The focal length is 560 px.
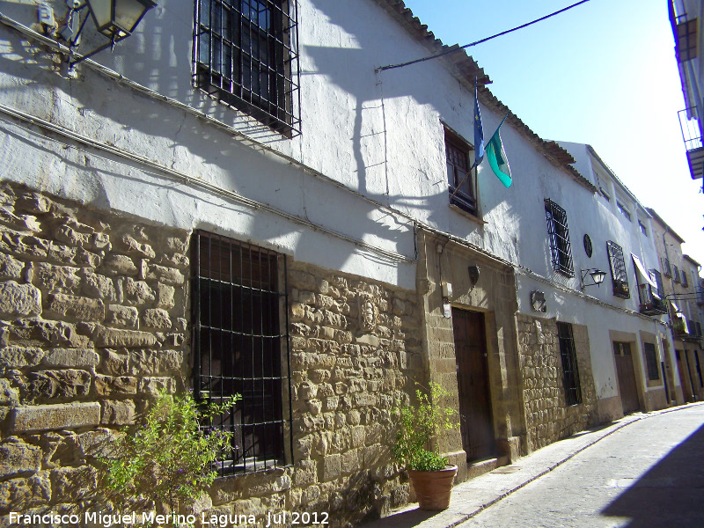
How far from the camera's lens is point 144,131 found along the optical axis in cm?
372

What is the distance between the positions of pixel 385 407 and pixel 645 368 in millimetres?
12021

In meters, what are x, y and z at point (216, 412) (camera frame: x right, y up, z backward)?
(-0.86, -0.94, -3.54)

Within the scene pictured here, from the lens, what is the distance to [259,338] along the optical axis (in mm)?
4332

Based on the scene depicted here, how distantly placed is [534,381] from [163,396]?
681 centimetres

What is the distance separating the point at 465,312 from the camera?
7.62 meters

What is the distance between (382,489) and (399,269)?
2.22 m

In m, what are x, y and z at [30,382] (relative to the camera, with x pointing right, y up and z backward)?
(-1.63, -0.60, -2.83)

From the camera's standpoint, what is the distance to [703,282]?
27.8m

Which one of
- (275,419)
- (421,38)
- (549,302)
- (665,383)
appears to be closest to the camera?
(275,419)

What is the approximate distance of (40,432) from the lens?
2.82 m

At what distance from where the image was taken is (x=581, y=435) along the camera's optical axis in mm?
9953

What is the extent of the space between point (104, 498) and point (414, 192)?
4737 mm

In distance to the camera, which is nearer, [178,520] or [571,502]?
[178,520]

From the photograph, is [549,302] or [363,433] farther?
[549,302]

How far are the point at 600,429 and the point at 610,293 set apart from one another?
4.04 meters

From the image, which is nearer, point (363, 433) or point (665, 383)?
point (363, 433)

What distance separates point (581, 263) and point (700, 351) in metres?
15.7

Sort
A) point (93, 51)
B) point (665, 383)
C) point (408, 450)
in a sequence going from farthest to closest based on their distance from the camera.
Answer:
1. point (665, 383)
2. point (408, 450)
3. point (93, 51)

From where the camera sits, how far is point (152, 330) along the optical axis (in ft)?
11.4

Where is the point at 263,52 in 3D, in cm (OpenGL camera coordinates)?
(-81, 194, -511)

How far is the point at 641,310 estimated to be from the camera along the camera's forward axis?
15.6 meters

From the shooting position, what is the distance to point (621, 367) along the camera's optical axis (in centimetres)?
1344
